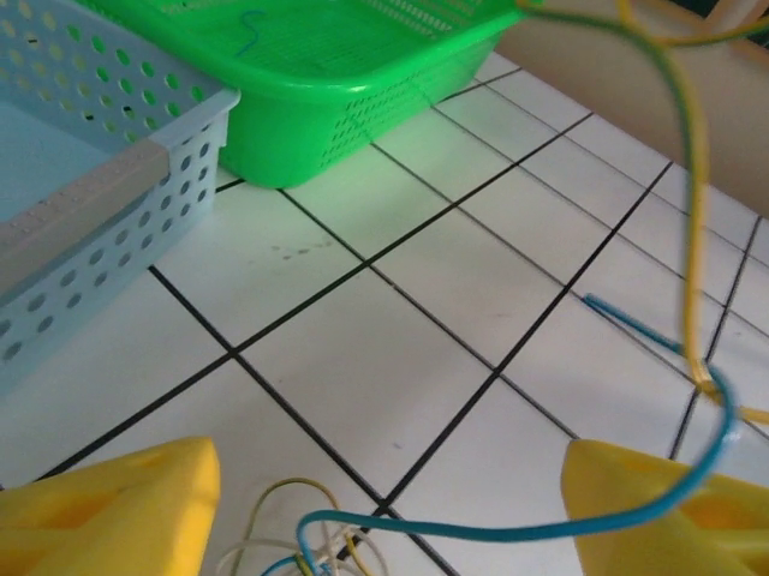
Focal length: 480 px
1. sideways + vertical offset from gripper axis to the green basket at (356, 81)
0.6 inches to the left, then 2.4 inches up
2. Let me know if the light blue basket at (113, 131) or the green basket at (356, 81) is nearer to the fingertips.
the green basket
